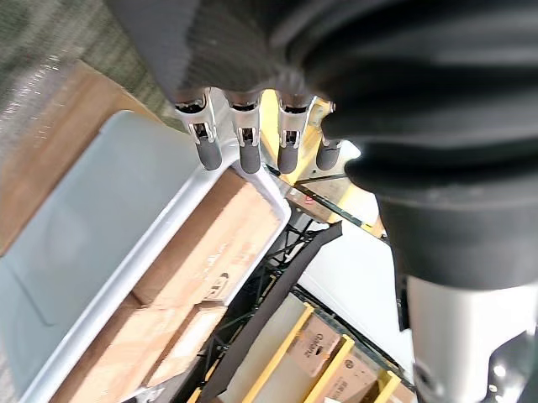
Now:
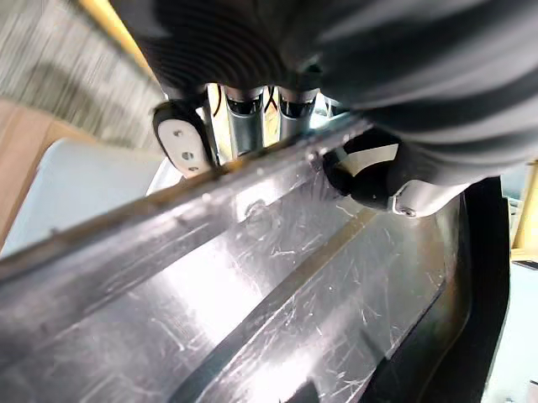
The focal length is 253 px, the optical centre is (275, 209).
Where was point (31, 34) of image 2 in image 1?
hidden
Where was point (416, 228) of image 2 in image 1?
hidden
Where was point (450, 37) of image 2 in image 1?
on the gripper
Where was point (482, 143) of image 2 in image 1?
on the gripper
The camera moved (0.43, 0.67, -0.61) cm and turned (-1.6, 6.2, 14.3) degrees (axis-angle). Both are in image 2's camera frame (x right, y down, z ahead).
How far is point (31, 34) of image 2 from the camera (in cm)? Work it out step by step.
Match in image 1: hidden, so can't triangulate
Depth ≈ 54.6 cm
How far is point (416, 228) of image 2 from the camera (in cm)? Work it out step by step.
Match in image 1: hidden, so can't triangulate
Depth ≈ 16.1 cm
